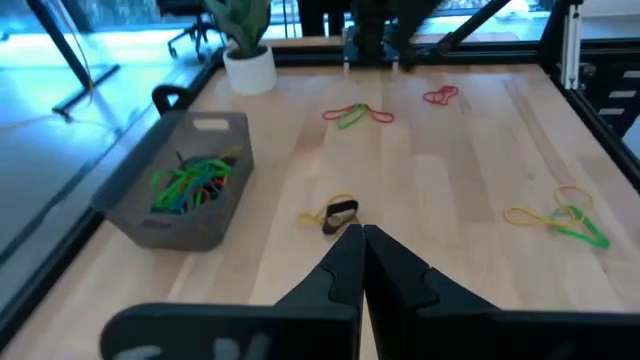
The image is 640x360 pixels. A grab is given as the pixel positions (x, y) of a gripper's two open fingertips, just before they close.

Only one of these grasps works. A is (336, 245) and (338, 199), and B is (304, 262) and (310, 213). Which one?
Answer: A

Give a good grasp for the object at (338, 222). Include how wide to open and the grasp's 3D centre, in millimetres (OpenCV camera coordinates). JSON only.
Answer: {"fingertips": [[324, 208], [350, 228]], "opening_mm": 49, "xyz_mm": [18, 44, 415]}

